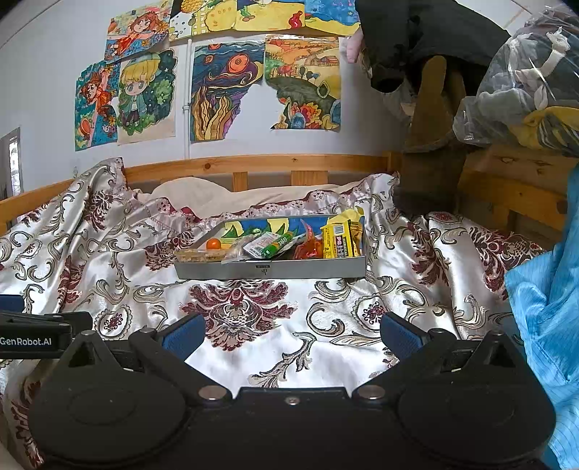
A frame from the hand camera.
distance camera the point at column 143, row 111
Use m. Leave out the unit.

0.788

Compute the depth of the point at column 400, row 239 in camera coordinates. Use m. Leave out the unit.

0.516

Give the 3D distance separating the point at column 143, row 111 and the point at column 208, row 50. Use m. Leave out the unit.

0.323

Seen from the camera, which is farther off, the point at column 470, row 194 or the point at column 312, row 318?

point at column 470, row 194

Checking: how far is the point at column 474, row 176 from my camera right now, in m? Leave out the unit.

0.468

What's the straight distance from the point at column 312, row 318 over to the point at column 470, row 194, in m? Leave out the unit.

0.432

